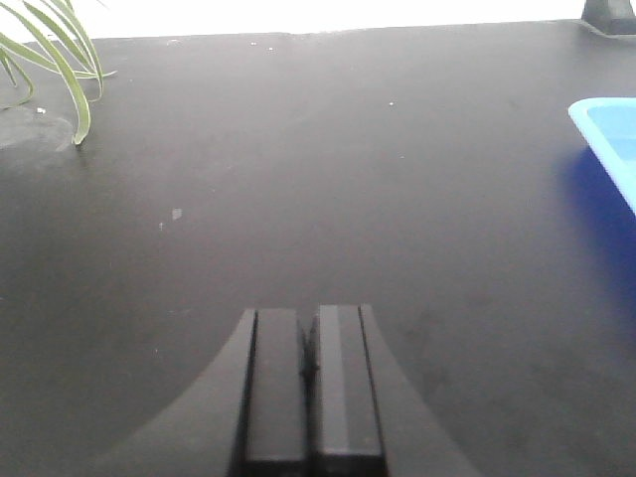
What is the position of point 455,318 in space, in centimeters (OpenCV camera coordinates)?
(8.8, 6.0, 29.2)

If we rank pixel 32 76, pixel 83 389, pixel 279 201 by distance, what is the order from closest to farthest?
pixel 83 389, pixel 279 201, pixel 32 76

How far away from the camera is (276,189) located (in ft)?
1.361

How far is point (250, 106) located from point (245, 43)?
0.745 feet

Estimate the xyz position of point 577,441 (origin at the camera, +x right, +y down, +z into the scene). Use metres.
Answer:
(0.125, 0.104, 0.229)

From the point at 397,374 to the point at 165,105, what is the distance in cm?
52.9

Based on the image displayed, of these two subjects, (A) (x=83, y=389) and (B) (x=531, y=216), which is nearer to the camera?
(A) (x=83, y=389)

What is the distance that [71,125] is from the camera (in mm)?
531

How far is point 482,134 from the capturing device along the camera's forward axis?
474 millimetres

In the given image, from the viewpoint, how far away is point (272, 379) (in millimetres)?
92

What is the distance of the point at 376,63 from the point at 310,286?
0.419 meters

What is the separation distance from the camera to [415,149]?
1.500 ft

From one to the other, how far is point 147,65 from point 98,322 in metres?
0.470

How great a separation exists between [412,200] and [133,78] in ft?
1.407

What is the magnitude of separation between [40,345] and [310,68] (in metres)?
0.473

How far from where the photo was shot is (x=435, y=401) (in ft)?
0.815

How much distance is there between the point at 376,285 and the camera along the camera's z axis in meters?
0.318

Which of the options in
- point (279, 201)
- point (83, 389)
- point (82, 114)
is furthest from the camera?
point (82, 114)

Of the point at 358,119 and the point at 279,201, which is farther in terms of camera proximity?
the point at 358,119

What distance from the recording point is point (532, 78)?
580 millimetres

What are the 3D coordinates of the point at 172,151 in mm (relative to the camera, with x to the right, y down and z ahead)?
(-130, -63, 476)

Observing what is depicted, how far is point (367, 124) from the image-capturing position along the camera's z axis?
1.658ft

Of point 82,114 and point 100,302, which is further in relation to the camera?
point 82,114
